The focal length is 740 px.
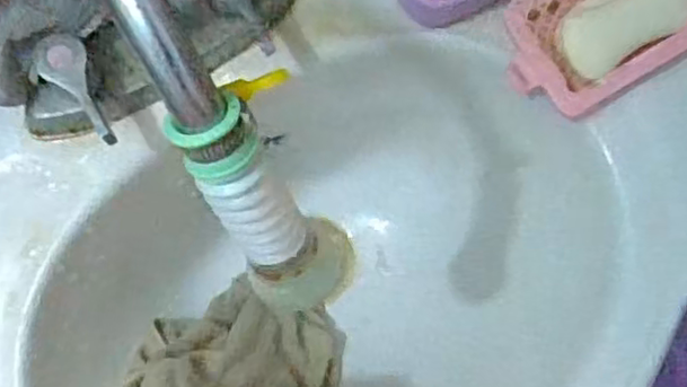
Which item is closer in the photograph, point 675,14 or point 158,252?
point 675,14

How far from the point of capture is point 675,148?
0.46 meters

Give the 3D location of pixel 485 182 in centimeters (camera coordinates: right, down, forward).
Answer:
(10.7, -0.8, 54.7)

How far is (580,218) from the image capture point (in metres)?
0.49

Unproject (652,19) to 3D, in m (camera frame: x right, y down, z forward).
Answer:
(0.190, -0.105, 0.453)

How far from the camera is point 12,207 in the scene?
45.9cm

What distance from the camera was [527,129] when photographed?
517 millimetres

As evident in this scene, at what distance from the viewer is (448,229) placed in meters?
0.57

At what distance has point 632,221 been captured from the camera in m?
0.46

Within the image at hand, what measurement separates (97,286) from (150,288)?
46 millimetres

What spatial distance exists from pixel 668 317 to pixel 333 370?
238mm

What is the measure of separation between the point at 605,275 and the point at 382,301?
0.615ft

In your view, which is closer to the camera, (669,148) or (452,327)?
(669,148)

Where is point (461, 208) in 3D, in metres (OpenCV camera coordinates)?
(0.091, 0.012, 0.560)

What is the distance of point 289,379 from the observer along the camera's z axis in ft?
1.71

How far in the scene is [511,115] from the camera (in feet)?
1.72

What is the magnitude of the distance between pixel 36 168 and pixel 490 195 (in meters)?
0.31

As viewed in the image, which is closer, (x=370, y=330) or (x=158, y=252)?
(x=158, y=252)

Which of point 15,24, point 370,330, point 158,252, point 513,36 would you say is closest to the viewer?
point 15,24

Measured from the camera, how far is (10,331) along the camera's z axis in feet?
1.46

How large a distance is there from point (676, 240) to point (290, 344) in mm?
277

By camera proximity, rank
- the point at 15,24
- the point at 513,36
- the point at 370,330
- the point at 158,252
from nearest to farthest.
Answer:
the point at 15,24, the point at 513,36, the point at 158,252, the point at 370,330

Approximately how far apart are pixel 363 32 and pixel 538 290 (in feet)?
0.70
